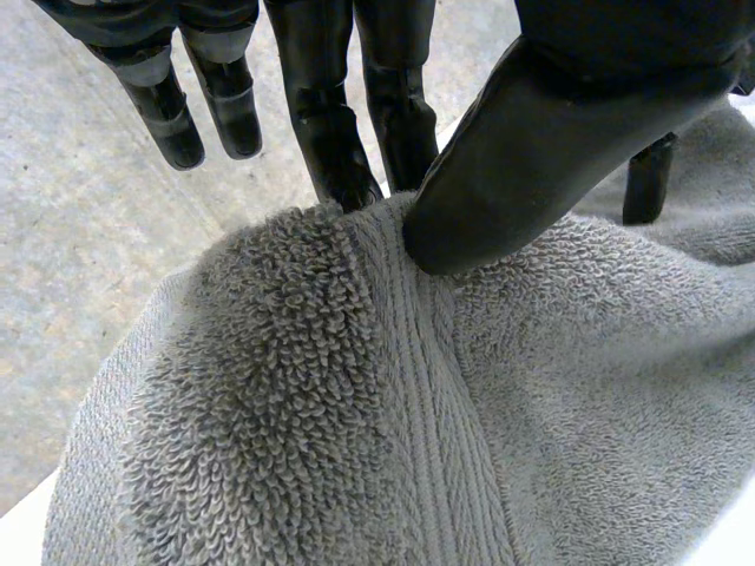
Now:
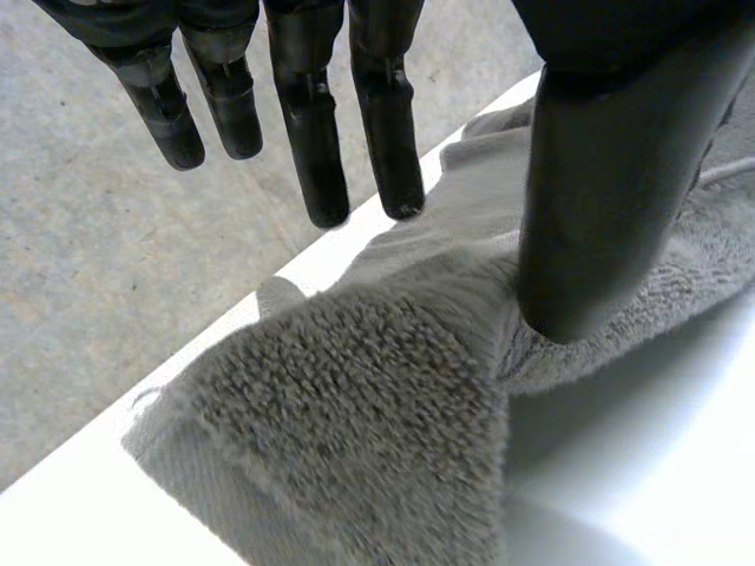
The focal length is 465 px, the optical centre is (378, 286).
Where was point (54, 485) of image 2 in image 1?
[38, 527]
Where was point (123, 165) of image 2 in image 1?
[87, 221]
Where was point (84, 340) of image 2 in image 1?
[59, 386]
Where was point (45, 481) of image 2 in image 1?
[29, 521]
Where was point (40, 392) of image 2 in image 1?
[20, 436]
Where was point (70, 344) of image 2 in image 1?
[46, 391]
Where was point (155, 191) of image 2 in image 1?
[120, 242]
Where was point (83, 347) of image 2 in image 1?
[58, 392]
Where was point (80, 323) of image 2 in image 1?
[55, 371]
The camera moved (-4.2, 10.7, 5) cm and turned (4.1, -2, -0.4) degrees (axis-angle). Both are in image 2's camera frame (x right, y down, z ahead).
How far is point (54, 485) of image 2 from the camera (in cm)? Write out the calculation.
In image 1: (38, 527)
Lens distortion: small
With the camera's turn undone = (38, 527) rotated by (-4.1, 2, 0.4) degrees = (48, 562)
Disparity in y = 562 − 485 = 77 px
Pixels from centre = 562 − 286 = 276 px
Depth = (focal length × move down − pixels from centre × move ahead) ÷ disparity = (465 × 10.7 − 276 × 5) ÷ 77 = (4975.5 − 1380) ÷ 77 = 3595.5 ÷ 77 = 46.7 cm
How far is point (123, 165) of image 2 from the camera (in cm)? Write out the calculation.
In image 1: (87, 221)
Lens distortion: small
With the camera's turn undone = (87, 221) rotated by (-4.1, 2, 0.4) degrees = (111, 254)
Disparity in y = 254 − 165 = 89 px
Pixels from centre = 254 − 286 = -32 px
Depth = (focal length × move down − pixels from centre × move ahead) ÷ disparity = (465 × 10.7 − (-32) × 5) ÷ 89 = (4975.5 − (-160)) ÷ 89 = 5135.5 ÷ 89 = 57.7 cm
